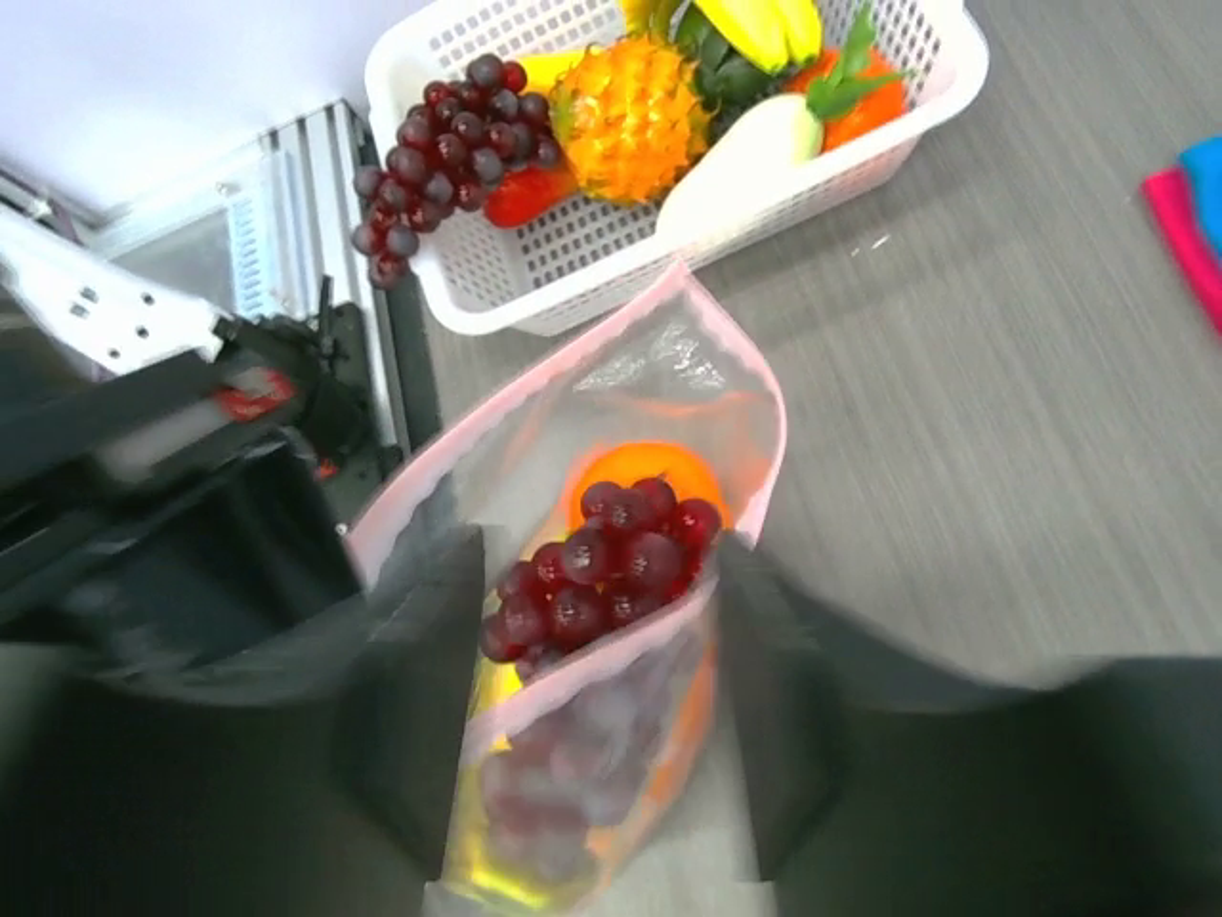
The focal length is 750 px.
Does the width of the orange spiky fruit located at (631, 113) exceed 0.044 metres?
Yep

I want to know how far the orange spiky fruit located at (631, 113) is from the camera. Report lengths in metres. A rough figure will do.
0.46

